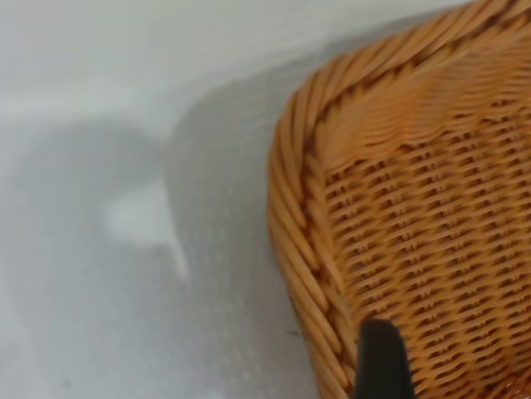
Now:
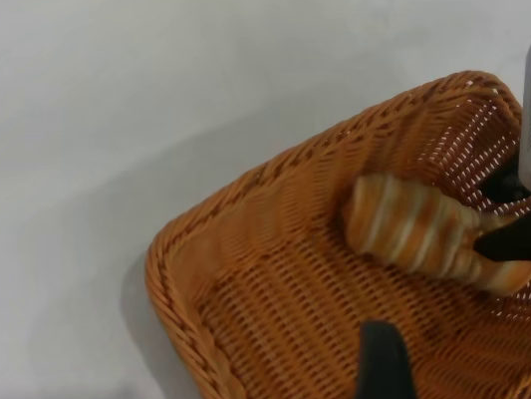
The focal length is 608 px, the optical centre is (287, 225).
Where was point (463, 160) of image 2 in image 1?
out of view
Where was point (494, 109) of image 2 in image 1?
out of view
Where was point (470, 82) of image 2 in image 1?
out of view
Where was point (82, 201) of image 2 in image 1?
out of view
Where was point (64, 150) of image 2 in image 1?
out of view
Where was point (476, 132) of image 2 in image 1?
out of view
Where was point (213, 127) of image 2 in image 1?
out of view
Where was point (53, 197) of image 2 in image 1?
out of view
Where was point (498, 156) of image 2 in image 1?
out of view
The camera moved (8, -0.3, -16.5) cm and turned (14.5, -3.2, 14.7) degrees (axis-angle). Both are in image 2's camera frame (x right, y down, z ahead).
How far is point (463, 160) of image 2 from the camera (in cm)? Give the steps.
In image 1: out of view, so can't triangulate
Depth by eye ≈ 48.1 cm
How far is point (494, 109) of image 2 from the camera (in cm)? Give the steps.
In image 1: out of view, so can't triangulate
Depth by eye ≈ 44.2 cm
